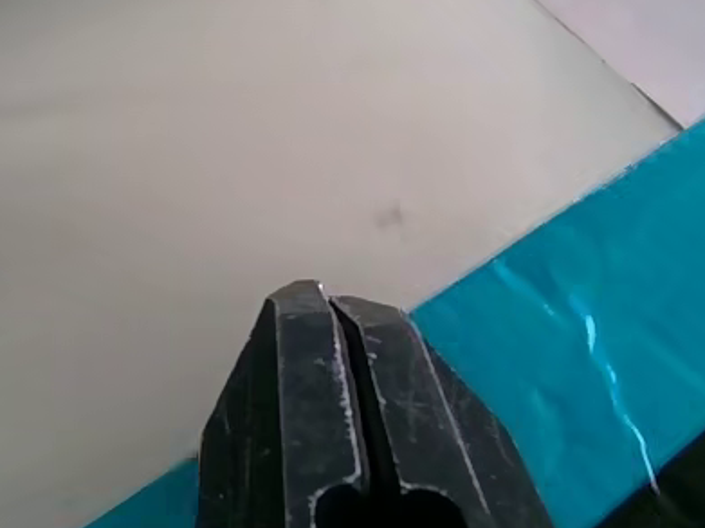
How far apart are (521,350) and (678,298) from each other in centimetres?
3.0

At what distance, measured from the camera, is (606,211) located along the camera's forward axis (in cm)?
13.1

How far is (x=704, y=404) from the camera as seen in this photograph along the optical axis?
114 millimetres

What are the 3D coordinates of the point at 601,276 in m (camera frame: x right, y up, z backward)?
(0.041, -0.002, -0.123)

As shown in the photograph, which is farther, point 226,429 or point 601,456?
point 601,456

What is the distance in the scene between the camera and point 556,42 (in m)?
0.318

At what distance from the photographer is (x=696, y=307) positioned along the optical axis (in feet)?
0.401

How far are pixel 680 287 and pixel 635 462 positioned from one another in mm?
33

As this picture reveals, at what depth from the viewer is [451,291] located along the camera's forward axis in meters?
0.122

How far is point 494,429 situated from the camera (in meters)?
0.071

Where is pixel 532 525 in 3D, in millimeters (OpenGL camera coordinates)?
(16, -23, -63)

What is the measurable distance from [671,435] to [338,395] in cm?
6.5

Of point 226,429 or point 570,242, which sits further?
point 570,242

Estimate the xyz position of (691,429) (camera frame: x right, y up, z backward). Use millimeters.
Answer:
(51, -25, -112)

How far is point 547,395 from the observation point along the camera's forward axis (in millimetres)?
111

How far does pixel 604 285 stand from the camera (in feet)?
0.402

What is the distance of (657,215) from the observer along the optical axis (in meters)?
0.131
